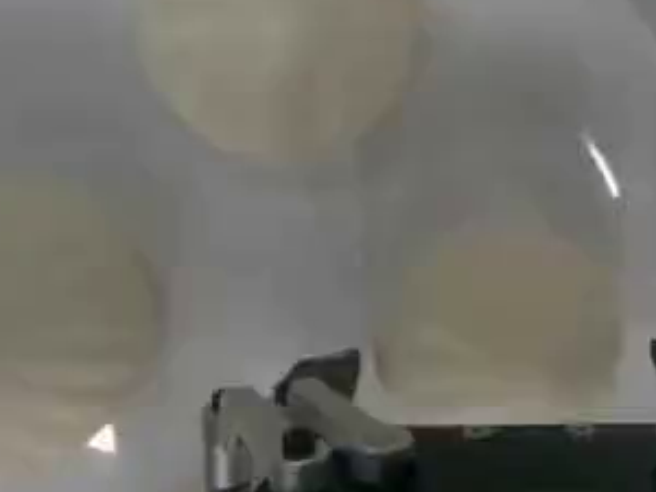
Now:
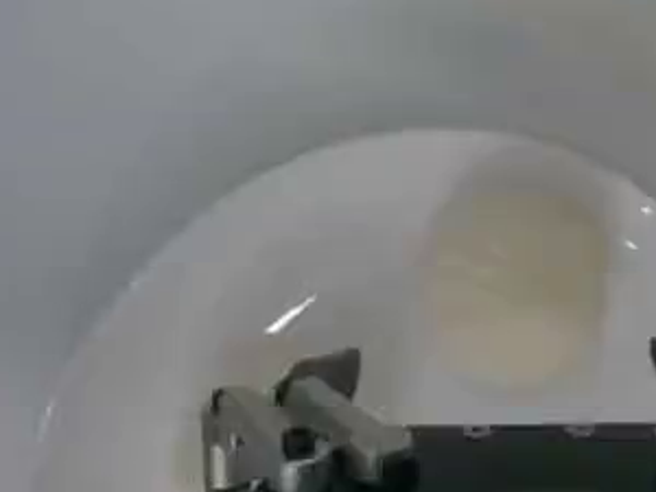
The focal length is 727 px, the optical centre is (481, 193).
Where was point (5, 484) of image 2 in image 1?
out of view
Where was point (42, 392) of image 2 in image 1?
out of view
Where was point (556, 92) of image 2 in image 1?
out of view
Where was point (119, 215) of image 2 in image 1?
out of view
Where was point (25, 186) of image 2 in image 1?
out of view
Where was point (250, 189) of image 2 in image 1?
out of view
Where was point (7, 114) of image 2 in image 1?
out of view
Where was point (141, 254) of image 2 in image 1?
out of view
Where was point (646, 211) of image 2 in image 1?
out of view
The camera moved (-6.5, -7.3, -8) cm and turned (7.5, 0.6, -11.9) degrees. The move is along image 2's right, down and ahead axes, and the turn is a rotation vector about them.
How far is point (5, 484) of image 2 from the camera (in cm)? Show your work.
Same point in image 1: out of view, so can't triangulate
Depth ≈ 26.1 cm
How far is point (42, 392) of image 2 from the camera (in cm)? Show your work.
Same point in image 1: out of view, so can't triangulate
Depth ≈ 26.6 cm
